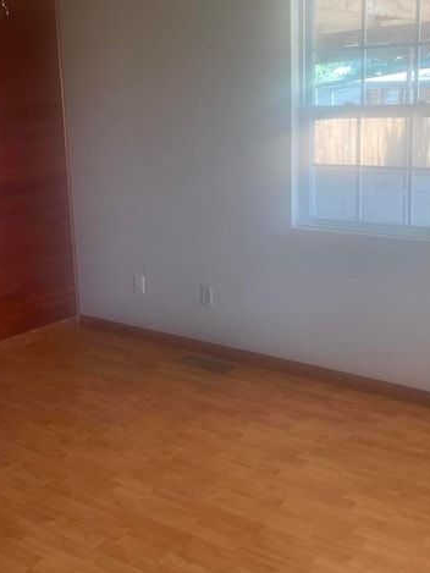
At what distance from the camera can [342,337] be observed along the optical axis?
3772 mm

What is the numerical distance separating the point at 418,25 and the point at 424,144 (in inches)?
21.7

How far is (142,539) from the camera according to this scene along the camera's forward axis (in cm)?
255

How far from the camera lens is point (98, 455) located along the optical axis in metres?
3.14

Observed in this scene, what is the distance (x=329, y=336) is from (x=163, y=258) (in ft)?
3.78

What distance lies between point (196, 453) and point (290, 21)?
7.02 feet

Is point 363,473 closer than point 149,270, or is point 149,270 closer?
point 363,473

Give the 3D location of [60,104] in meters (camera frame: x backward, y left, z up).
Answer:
(-4.49, 0.99, 1.17)

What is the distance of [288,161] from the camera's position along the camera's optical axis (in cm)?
373

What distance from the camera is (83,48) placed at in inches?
171

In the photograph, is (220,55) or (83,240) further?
(83,240)

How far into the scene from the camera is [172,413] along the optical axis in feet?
11.6

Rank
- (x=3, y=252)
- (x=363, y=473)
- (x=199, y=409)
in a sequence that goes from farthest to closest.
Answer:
(x=3, y=252) > (x=199, y=409) > (x=363, y=473)

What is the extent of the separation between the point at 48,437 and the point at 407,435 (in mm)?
1622

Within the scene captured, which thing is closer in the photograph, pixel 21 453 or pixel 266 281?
pixel 21 453

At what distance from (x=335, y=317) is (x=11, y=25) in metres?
2.52

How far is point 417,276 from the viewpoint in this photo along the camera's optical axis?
3.47m

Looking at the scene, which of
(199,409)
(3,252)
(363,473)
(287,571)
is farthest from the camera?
(3,252)

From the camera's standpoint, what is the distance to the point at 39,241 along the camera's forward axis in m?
4.51

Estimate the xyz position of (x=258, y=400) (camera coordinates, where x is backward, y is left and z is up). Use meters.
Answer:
(-3.66, -0.22, -0.57)

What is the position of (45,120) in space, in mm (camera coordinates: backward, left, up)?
(-4412, 1064, 1045)

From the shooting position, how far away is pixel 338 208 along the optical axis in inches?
147

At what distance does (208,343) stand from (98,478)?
58.4 inches
